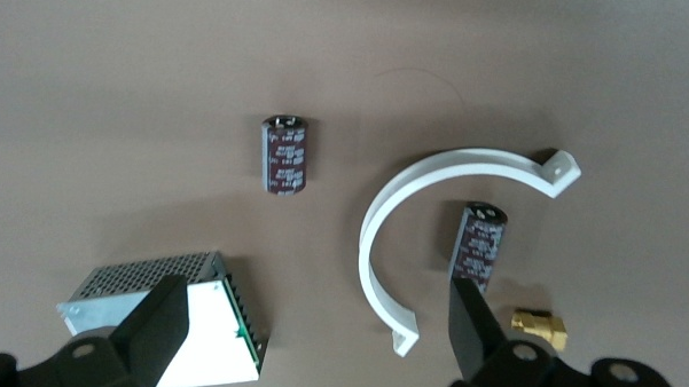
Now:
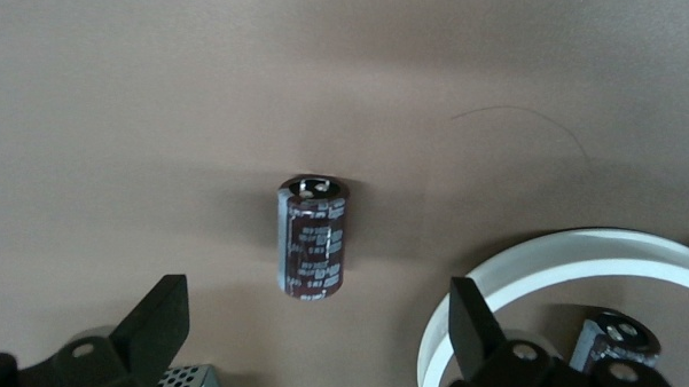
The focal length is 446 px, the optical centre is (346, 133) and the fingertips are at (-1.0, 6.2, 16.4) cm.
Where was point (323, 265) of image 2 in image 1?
[292, 171]
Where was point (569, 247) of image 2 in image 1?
[450, 159]
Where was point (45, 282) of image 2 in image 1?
[97, 196]
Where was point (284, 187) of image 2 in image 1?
[266, 122]
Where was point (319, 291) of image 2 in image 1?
[289, 188]
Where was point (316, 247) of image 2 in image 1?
[287, 160]
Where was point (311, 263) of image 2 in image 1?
[283, 170]
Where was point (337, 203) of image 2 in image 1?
[300, 130]
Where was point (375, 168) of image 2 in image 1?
[326, 110]
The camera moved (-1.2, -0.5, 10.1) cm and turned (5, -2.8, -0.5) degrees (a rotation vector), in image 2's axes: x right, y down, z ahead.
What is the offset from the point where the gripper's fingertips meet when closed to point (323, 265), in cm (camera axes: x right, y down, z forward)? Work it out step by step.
Same point in image 1: (292, 171)
Lens distortion: small
Corrected for the turn = (292, 171) rotated by (-5, 2.8, 0.5) degrees = (313, 210)
Parallax in y = 210 - 265 = -55 px
Pixels from centre = 210 - 133 = 77 px
Depth = (focal length * move down - pixels from centre * move ahead) / parallax = (446 * (-0.5) - 77 * 10.1) / (-55) = (-223 - 777.7) / (-55) = -1000.7 / (-55) = 18.2 cm
Right of the camera = (x - centre x) * depth / focal length = (323 - 346) * 18.2 / 446 = -0.9 cm
Down from the camera = (y - centre y) * depth / focal length = (265 - 133) * 18.2 / 446 = 5.4 cm
Offset = (right, down, depth) - fingertips = (-0.9, 5.4, 18.2) - (-1.0, 6.2, 16.4) = (0.1, -0.8, 1.8) cm
Between the fingers? no
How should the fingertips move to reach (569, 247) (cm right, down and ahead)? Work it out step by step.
Same point in image 1: (450, 159)
Lens distortion: small
Corrected for the turn = (450, 159) rotated by (-5, 2.8, 0.5) degrees = (474, 200)
Parallax in x = 474 - 569 = -95 px
Pixels from centre = 474 - 346 = 128 px
Depth = (focal length * move right - pixels from centre * move ahead) / parallax = (446 * (-1.2) - 128 * 10.1) / (-95) = (-535.2 - 1292.8) / (-95) = -1828 / (-95) = 19.2 cm
Right of the camera = (x - centre x) * depth / focal length = (569 - 346) * 19.2 / 446 = 9.6 cm
Down from the camera = (y - centre y) * depth / focal length = (247 - 133) * 19.2 / 446 = 4.9 cm
Offset = (right, down, depth) - fingertips = (9.6, 4.9, 19.2) - (-1.0, 6.2, 16.4) = (10.6, -1.3, 2.8) cm
Between the fingers? no
